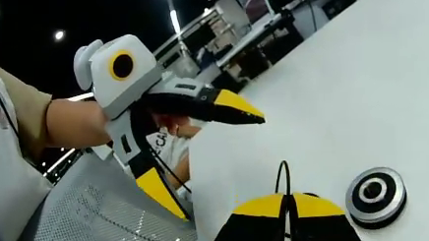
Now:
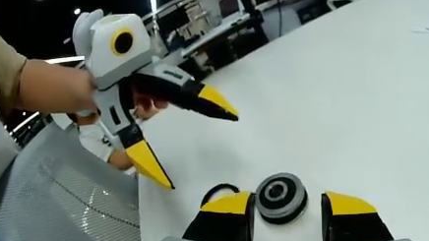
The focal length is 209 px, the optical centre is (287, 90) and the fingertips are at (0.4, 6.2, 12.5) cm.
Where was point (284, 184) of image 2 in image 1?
[383, 182]
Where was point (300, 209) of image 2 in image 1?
[400, 210]
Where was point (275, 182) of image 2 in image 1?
[368, 181]
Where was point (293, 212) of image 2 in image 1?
[393, 215]
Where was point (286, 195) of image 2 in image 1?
[385, 195]
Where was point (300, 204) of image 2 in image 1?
[400, 204]
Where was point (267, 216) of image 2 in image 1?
[362, 222]
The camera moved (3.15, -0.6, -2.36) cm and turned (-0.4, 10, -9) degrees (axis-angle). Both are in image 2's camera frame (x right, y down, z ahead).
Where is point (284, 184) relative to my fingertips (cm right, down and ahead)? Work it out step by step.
Same point in image 1: (383, 182)
Lens distortion: too large to triangulate
Estimated depth ≈ 15.4 cm
Right of the camera ≈ -0.2 cm
Down from the camera ≈ 7.5 cm
Offset = (right, down, depth) − fingertips = (-0.2, 7.5, 15.4) − (0.4, 6.2, 12.5) = (-0.6, 1.3, 2.9) cm
Would the fingertips close on that exact spot? no
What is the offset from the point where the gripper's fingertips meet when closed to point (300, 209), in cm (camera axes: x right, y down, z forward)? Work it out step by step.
Same point in image 1: (400, 210)
Lens distortion: too large to triangulate
Estimated depth ≈ 14.2 cm
Right of the camera ≈ 1.0 cm
Down from the camera ≈ 9.1 cm
Offset = (right, down, depth) − fingertips = (1.0, 9.1, 14.2) − (0.4, 6.2, 12.5) = (0.6, 2.9, 1.7) cm
Would the fingertips close on that exact spot? no
